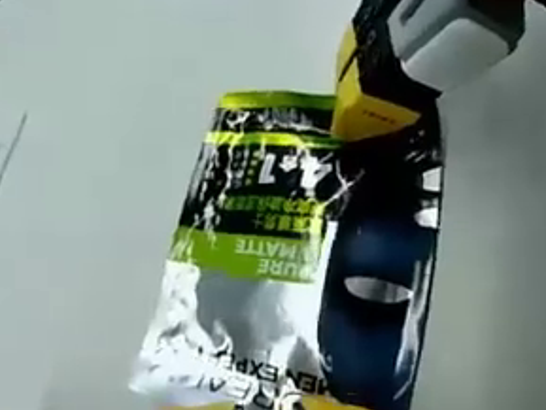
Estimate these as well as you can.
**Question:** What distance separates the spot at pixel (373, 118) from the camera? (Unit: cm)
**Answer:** 14.3 cm

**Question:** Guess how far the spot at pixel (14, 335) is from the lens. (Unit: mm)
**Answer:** 221 mm

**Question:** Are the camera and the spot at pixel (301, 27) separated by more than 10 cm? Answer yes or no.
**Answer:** yes

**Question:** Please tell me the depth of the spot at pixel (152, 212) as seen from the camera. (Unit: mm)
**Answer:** 211 mm

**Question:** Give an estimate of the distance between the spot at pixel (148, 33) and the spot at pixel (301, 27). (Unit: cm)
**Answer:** 13.8 cm

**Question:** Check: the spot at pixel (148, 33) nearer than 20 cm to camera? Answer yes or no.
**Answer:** no

